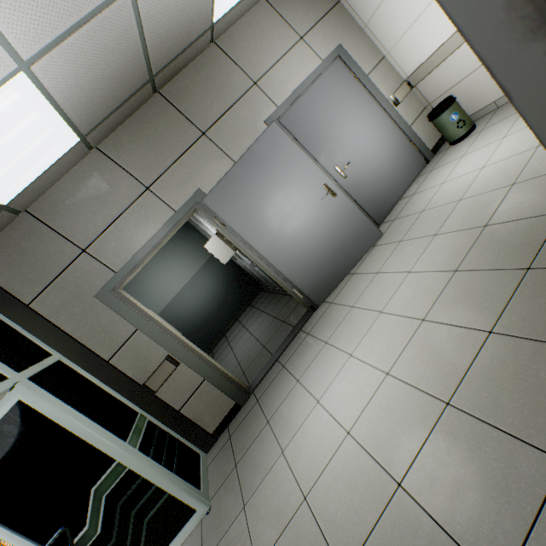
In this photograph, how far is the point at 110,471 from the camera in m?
2.33

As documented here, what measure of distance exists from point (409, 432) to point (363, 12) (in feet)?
17.1

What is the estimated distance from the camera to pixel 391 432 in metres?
1.66

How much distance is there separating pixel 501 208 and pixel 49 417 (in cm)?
410

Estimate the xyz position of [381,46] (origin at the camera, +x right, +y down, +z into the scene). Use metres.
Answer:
(1.62, -3.38, 4.08)

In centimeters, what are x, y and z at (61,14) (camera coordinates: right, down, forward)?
(-141, -172, 182)

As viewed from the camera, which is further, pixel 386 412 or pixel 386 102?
pixel 386 102

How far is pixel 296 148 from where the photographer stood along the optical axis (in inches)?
134

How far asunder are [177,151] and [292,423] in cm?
325

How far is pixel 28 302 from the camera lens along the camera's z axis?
9.49 feet

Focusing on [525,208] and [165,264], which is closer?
[525,208]

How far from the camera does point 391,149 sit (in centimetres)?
413

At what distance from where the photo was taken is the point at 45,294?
2.94m

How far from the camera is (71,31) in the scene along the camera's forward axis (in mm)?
1962

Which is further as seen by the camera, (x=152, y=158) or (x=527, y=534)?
(x=152, y=158)

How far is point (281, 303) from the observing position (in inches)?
205

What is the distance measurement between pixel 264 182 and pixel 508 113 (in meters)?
3.15

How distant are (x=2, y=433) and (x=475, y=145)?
5679 mm

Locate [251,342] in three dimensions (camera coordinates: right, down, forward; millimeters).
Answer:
(-396, 1266, 4973)

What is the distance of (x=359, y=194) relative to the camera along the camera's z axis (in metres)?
3.97

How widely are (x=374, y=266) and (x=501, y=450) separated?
230cm

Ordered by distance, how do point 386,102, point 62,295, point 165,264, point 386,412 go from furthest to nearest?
point 165,264
point 386,102
point 62,295
point 386,412

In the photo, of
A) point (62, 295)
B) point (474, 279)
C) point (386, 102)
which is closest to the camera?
point (474, 279)
